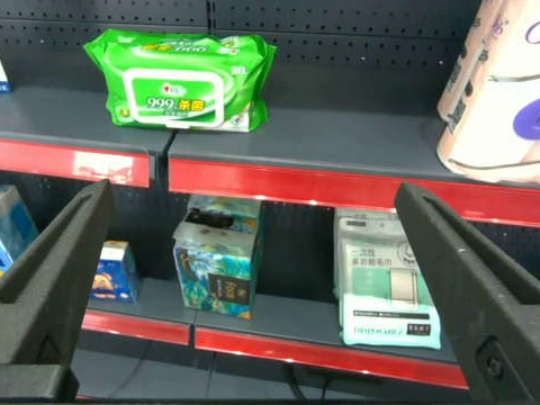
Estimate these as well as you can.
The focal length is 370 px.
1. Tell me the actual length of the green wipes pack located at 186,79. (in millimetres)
That's around 184 millimetres.
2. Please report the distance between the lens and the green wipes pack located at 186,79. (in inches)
I'd estimate 16 inches.
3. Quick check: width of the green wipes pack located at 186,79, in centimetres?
It measures about 11 centimetres.
